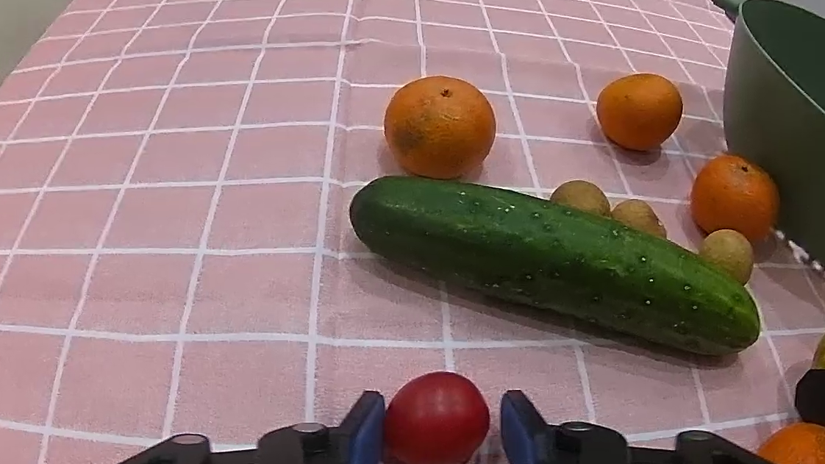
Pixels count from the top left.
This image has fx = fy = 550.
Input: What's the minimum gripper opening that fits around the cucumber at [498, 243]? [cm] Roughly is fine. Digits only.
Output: 4
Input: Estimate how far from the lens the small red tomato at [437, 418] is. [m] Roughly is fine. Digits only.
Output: 0.15
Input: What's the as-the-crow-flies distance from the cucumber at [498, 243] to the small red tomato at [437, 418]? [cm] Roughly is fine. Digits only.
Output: 6
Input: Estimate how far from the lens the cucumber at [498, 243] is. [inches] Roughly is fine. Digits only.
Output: 7
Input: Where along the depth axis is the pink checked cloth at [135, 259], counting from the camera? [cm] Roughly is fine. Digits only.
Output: 19
